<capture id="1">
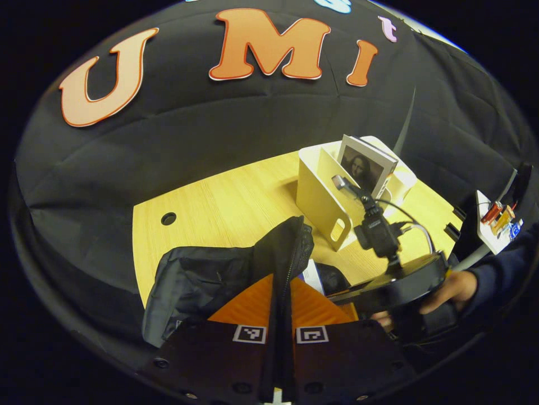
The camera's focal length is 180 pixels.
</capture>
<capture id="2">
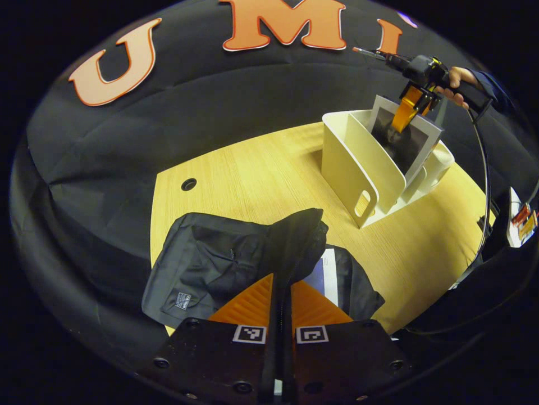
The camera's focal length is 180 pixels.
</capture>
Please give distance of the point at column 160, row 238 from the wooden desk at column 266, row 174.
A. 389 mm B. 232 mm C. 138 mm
A.
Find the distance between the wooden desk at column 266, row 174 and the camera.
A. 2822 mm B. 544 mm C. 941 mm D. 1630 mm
B.
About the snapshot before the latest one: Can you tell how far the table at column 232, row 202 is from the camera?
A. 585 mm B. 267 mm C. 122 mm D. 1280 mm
A.
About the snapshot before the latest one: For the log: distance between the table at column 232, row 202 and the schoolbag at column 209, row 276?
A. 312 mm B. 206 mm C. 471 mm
A.
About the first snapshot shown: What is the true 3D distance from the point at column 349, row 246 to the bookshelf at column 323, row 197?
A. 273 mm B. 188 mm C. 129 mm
B.
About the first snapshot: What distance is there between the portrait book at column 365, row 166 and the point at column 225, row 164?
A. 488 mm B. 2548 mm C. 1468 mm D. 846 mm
A.
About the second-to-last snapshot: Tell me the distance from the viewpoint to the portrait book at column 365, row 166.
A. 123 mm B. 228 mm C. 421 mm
C.
